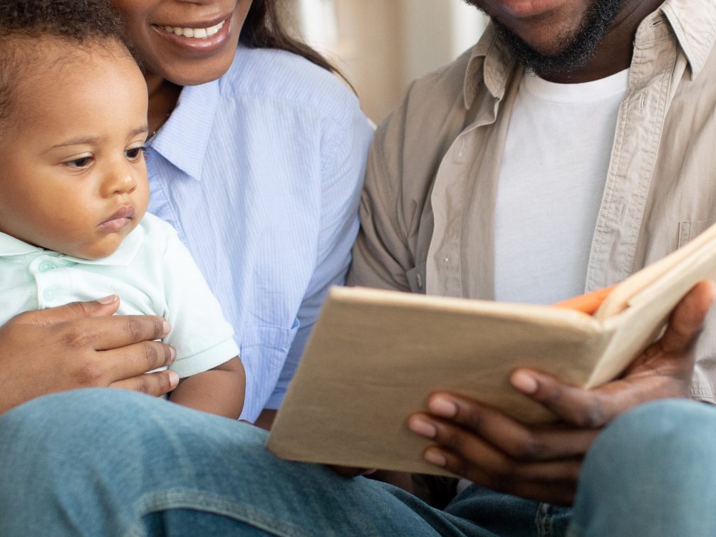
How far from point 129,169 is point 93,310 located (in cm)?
12

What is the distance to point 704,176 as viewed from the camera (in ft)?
4.76

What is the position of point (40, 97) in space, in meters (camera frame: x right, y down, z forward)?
(-0.27, -0.15, 1.40)

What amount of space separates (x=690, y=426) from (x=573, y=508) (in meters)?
0.13

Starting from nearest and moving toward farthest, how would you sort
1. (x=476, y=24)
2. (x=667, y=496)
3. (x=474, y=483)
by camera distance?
1. (x=667, y=496)
2. (x=474, y=483)
3. (x=476, y=24)

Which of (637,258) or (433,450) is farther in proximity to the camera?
(637,258)

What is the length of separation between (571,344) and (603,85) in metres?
0.63

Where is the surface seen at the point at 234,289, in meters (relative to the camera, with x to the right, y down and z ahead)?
(-0.12, 0.02, 1.62)

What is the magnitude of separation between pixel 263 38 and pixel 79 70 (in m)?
0.40

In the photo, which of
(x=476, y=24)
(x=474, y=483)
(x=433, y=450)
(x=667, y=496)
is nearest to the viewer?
(x=667, y=496)

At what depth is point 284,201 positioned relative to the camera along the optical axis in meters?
1.65

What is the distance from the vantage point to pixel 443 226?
5.27 feet

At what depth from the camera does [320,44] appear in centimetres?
367

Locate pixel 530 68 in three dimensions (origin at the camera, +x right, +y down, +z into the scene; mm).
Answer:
(173, -202, 1624)

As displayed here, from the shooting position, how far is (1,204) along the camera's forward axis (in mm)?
1434

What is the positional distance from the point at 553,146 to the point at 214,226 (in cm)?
35

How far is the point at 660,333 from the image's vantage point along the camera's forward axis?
3.85ft

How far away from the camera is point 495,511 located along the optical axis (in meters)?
1.40

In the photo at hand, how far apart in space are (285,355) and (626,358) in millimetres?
571

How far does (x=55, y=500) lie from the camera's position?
1098mm

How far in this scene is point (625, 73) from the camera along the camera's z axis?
5.16 ft

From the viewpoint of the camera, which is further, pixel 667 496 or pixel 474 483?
pixel 474 483

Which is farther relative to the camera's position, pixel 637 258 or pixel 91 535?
pixel 637 258
